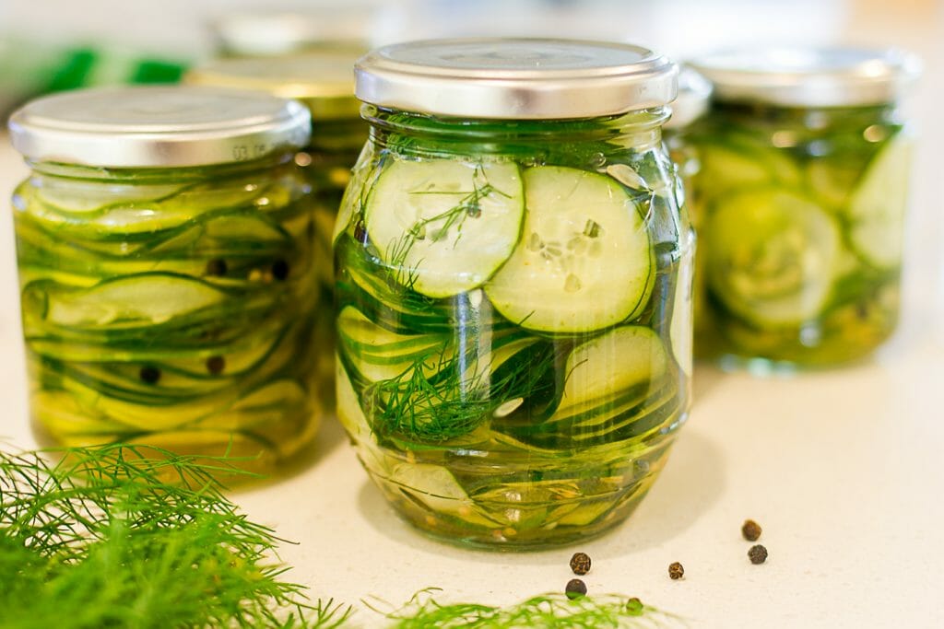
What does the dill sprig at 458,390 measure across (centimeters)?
Around 2 centimeters across.
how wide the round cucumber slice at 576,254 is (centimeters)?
4 centimeters wide.
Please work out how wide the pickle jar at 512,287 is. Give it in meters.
Around 0.09 meters, I'd say.
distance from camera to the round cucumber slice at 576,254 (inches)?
Roughly 18 inches from the viewpoint.
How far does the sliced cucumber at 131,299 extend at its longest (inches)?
Probably 2 inches.
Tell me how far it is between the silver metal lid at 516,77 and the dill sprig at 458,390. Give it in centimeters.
Close to 8 centimeters.
